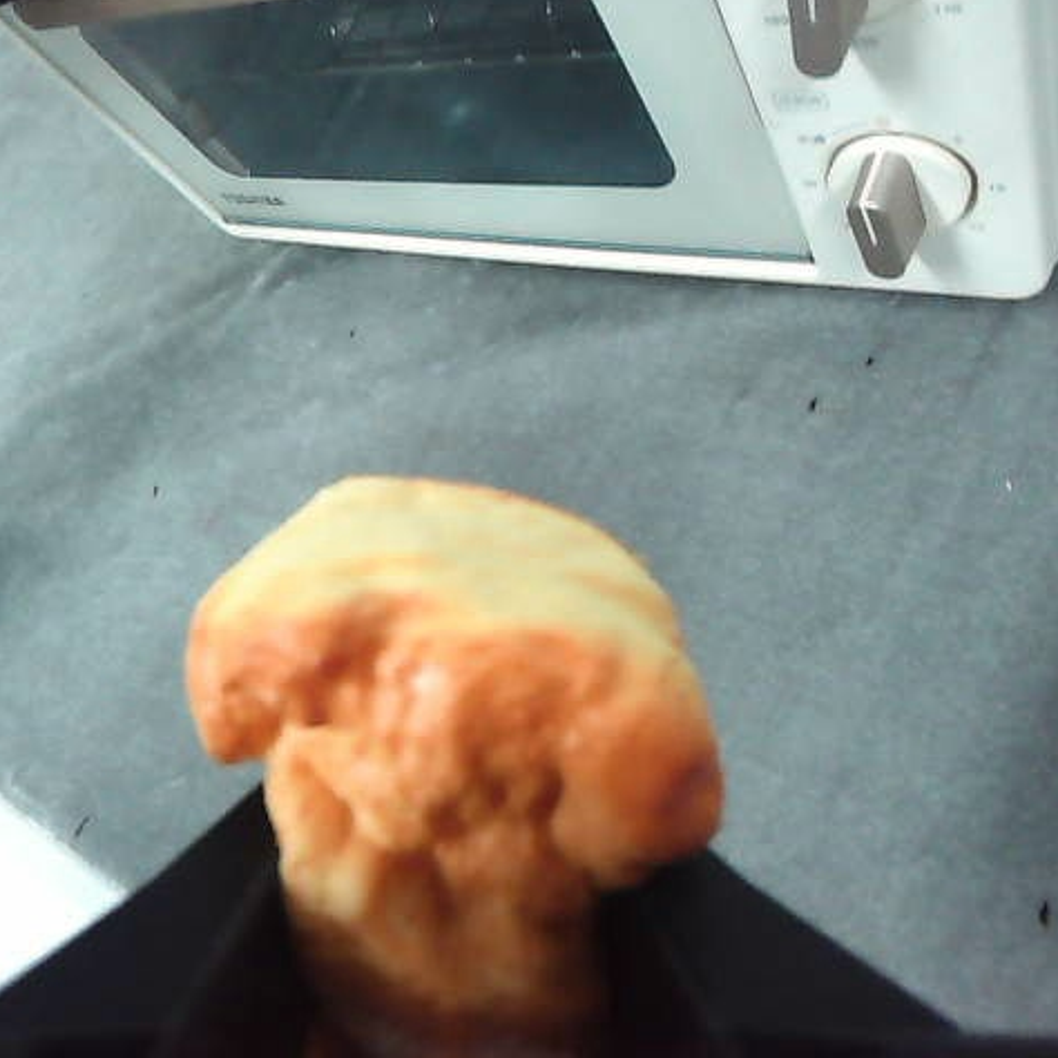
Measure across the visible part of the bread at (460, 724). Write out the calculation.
Real size ≈ 5.4 cm
Edge pixels: (344, 481), (595, 1004)
Apparent size = sqrt((595 - 344)^2 + (1004 - 481)^2) = 580 px
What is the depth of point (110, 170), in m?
0.639
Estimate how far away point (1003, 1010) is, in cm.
24.5
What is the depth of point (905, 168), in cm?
24.9
